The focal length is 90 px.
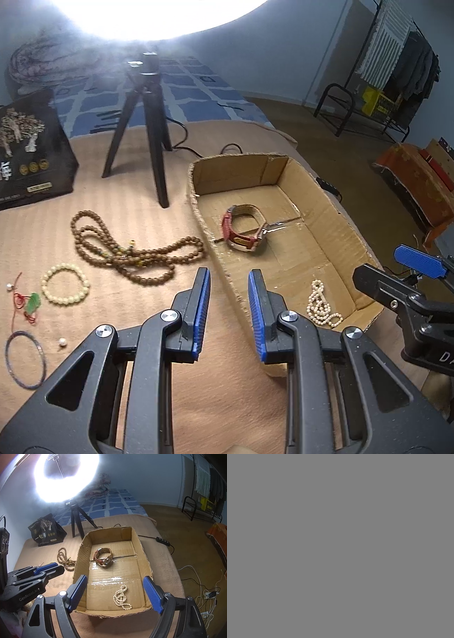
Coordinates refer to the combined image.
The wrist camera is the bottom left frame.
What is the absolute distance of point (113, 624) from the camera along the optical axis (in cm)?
16.2

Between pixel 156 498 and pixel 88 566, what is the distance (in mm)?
1740

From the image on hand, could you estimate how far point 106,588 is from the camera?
0.223 m

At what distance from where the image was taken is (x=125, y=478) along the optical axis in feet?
3.461

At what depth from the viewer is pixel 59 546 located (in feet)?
1.226

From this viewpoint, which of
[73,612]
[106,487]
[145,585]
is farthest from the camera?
[106,487]

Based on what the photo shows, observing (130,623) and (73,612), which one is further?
(73,612)

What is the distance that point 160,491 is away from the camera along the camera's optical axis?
116.4 cm

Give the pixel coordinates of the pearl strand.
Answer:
(122, 596)

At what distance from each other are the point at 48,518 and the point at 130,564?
0.419m

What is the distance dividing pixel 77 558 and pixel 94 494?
952 mm

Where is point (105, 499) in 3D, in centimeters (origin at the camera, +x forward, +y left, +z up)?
(79.6, 8.8, 56.2)

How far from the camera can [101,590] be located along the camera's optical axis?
220mm

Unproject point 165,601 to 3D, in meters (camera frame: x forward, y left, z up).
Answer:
(0.066, -0.051, -0.049)

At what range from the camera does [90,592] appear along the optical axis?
218 mm

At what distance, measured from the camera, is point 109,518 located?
468 millimetres

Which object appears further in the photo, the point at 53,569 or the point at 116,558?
the point at 116,558

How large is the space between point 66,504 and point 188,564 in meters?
0.934
